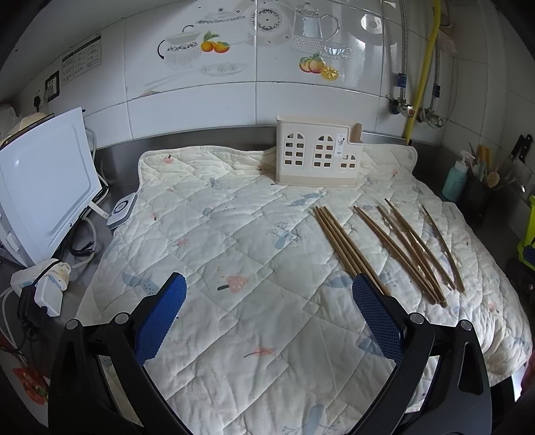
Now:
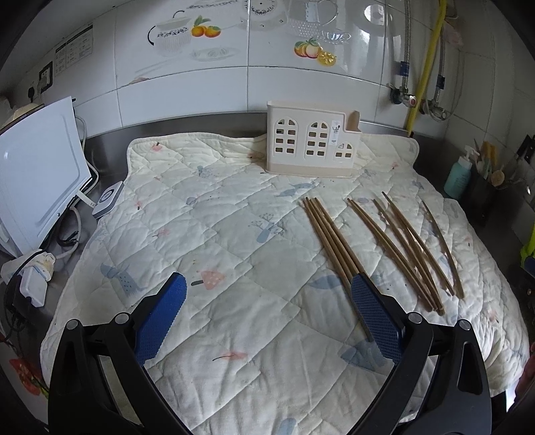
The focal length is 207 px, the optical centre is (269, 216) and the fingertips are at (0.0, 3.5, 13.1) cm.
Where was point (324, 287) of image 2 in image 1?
[339, 286]
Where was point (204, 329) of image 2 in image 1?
[233, 329]
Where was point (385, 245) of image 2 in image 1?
[390, 247]
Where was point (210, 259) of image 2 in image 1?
[232, 265]
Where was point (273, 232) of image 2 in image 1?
[289, 239]
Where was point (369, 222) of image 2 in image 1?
[374, 227]
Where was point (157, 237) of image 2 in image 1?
[177, 246]
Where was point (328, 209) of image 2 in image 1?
[337, 216]
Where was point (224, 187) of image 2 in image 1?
[238, 198]
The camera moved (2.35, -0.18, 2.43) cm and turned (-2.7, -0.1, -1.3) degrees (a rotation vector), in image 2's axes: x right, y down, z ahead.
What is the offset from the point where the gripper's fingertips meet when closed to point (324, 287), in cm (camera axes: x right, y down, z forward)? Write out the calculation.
In image 1: (339, 286)
Lens distortion: too large to triangulate
Depth ≈ 21.9 cm
Right of the camera ≈ 6.2 cm
Down from the camera ≈ 8.1 cm
Offset = (right, down, depth) - fingertips = (6.2, 8.1, 21.9) - (0.0, 3.5, 13.1) = (6.2, 4.6, 8.8) cm
Between the fingers? no
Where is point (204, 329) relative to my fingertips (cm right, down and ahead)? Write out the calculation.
In image 1: (233, 329)
Lens distortion: too large to triangulate
Depth ≈ 17.5 cm
Right of the camera ≈ -6.5 cm
Down from the camera ≈ 11.2 cm
Offset = (right, down, depth) - fingertips = (-6.5, 11.2, 17.5) - (0.0, 3.5, 13.1) = (-6.5, 7.7, 4.4) cm
Between the fingers? no
